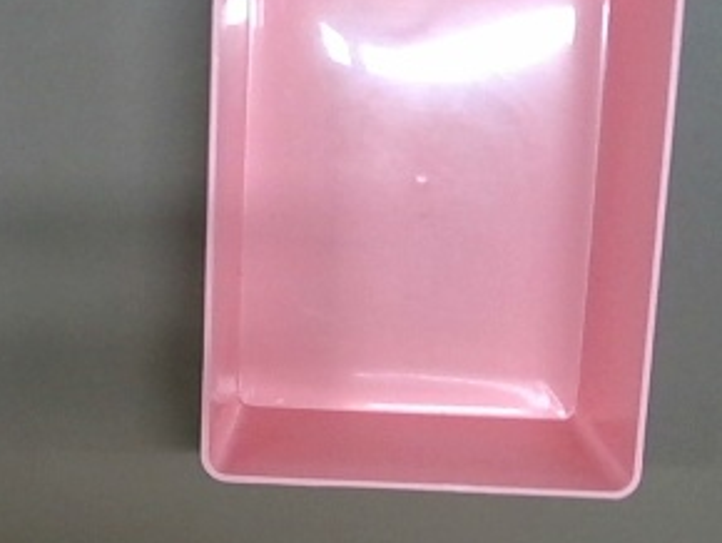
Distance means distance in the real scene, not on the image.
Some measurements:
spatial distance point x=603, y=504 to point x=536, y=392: 89 mm
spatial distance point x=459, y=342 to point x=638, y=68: 201 mm
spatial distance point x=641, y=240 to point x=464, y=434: 162 mm
